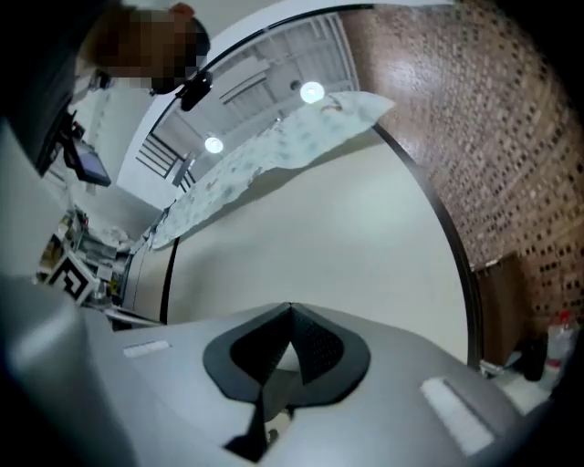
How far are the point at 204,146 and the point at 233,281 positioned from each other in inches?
186.49

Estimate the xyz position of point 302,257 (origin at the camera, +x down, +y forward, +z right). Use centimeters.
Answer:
(4.0, 22.4, 1.7)

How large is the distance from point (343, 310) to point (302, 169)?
0.299 m

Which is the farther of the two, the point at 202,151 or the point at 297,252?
the point at 202,151

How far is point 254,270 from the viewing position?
0.862ft

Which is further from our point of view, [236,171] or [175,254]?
[175,254]

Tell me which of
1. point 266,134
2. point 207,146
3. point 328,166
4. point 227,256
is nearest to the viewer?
point 328,166

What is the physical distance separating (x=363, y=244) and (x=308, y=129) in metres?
0.384

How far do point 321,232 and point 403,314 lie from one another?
16.6 cm

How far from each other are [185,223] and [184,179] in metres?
3.007

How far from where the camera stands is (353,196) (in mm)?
221

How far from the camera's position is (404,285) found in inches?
5.48

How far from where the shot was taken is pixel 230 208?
0.401 meters

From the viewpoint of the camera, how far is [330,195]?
24.4 centimetres

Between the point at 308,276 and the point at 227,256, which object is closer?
the point at 308,276

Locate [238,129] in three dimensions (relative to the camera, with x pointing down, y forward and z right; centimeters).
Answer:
(-285.4, 312.0, -147.5)

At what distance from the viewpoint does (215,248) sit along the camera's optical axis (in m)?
0.360

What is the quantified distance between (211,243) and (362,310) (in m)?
0.412

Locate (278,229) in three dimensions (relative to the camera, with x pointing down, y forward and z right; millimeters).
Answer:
(-9, 273, -27)

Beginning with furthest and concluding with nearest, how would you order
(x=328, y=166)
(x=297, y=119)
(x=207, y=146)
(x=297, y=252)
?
(x=207, y=146)
(x=297, y=119)
(x=328, y=166)
(x=297, y=252)

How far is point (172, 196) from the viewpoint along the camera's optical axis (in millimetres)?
2007

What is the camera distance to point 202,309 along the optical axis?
11.68 inches

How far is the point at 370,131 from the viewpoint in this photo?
0.840ft
